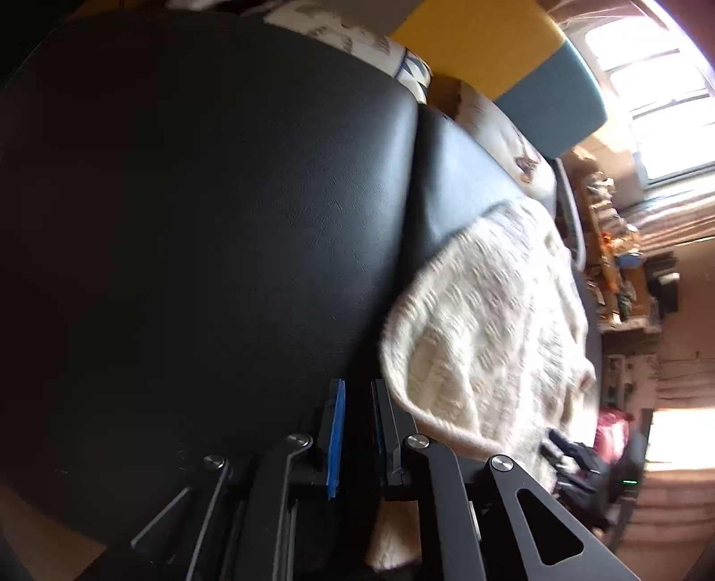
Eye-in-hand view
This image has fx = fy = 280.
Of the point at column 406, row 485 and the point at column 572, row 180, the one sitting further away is the point at column 572, row 180.
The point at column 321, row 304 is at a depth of 183 mm.
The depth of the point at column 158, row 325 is 127 mm.
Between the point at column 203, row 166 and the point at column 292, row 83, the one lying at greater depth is the point at column 292, row 83.
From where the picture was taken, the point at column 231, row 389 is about 145 mm away.
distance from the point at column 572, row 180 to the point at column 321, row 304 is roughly 1543 mm
